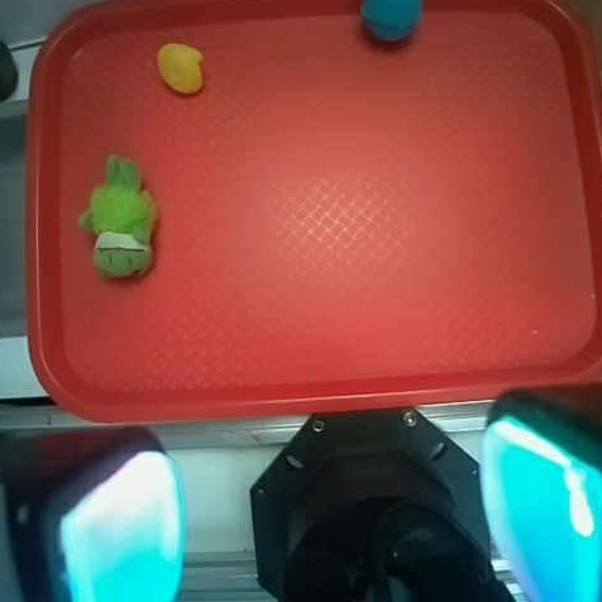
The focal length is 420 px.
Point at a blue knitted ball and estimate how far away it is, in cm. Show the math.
Position in the image: (392, 14)
Endpoints: (363, 18), (420, 18)
Apparent size = 420 − 363 = 57 px
Physical size ≈ 3.9 cm
Distance from the camera = focal length × physical size / apparent size = 420 × 3.9 / 57 = 28.7 cm
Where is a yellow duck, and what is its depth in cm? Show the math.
Position in the image: (181, 67)
Endpoints: (180, 43), (180, 92)
Apparent size = 92 − 43 = 49 px
Physical size ≈ 3.2 cm
Distance from the camera = focal length × physical size / apparent size = 420 × 3.2 / 49 = 27.4 cm
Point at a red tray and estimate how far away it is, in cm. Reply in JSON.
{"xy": [369, 223], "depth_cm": 28.8}
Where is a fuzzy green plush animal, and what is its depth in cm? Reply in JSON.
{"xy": [120, 230], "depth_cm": 25.5}
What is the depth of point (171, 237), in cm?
28.4
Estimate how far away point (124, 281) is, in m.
0.281
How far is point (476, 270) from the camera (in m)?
0.287
